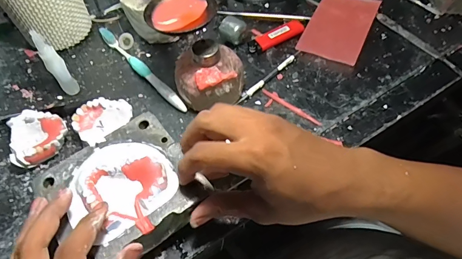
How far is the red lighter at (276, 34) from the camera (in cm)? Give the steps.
Opposite edges: (248, 49), (302, 23)
Physical span parallel to the image plane ≈ 7.9 cm
Span in pixels = sqrt((302 - 248)^2 + (49 - 23)^2) = 60 px
Focal length ≈ 350 px
Distance from the camera = focal length * physical span / span in pixels = 350 * 7.9 / 60 = 46.1 cm
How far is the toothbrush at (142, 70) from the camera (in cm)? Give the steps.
Opposite edges: (98, 28), (187, 111)
Physical span parallel to the image plane ≈ 15.2 cm
Span in pixels = sqrt((187 - 98)^2 + (111 - 28)^2) = 122 px
Distance from the camera = focal length * physical span / span in pixels = 350 * 15.2 / 122 = 43.6 cm
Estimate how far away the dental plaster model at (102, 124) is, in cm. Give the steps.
Opposite edges: (79, 138), (126, 100)
Physical span parallel to the image plane ≈ 6.7 cm
Span in pixels = sqrt((126 - 79)^2 + (138 - 100)^2) = 60 px
Distance from the camera = focal length * physical span / span in pixels = 350 * 6.7 / 60 = 39.1 cm
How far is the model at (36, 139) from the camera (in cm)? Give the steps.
Opposite edges: (6, 125), (66, 125)
Physical span parallel to the image plane ≈ 6.5 cm
Span in pixels = 66 - 6 = 60 px
Distance from the camera = focal length * physical span / span in pixels = 350 * 6.5 / 60 = 37.9 cm
